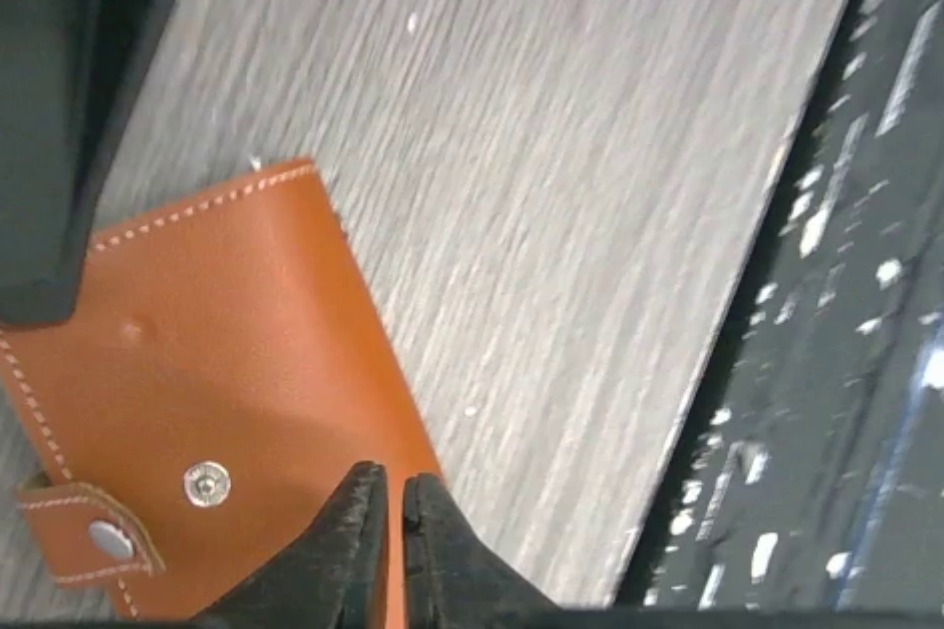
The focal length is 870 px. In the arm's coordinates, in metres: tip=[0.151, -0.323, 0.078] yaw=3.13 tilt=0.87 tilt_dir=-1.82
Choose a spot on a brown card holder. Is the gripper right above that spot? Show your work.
Brown card holder: at (213, 391)
Going straight down, the gripper lands at: (327, 444)
Error right in the image ≈ -0.028 m
Error up in the image ≈ 0.015 m
Image right, in the arm's axes = (cos(yaw), sin(yaw)) = (cos(3.13), sin(3.13)) = (-1.000, 0.012)
Image up, in the arm's axes = (-sin(yaw), cos(yaw)) = (-0.012, -1.000)
Move = error right · image right + error up · image up = -0.028 · (-1.000, 0.012) + 0.015 · (-0.012, -1.000) = (0.028, -0.015) m
Goal = tip + move = (0.151, -0.323) + (0.028, -0.015) = (0.179, -0.338) m
Distance to move = √(0.028² + (-0.015)²) = 0.032 m
Lined up (within 0.02 m)? 0.032 ≥ 0.02, so no
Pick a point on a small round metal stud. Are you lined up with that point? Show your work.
Small round metal stud: at (207, 481)
Going straight down, the gripper lands at: (327, 444)
Error right in the image ≈ -0.029 m
Error up in the image ≈ -0.002 m
Image right, in the arm's axes = (cos(yaw), sin(yaw)) = (cos(3.13), sin(3.13)) = (-1.000, 0.012)
Image up, in the arm's axes = (-sin(yaw), cos(yaw)) = (-0.012, -1.000)
Move = error right · image right + error up · image up = -0.029 · (-1.000, 0.012) + (-0.002) · (-0.012, -1.000) = (0.029, 0.002) m
Goal = tip + move = (0.151, -0.323) + (0.029, 0.002) = (0.180, -0.321) m
Distance to move = √(0.029² + 0.002²) = 0.029 m
Lined up (within 0.02 m)? 0.029 ≥ 0.02, so no
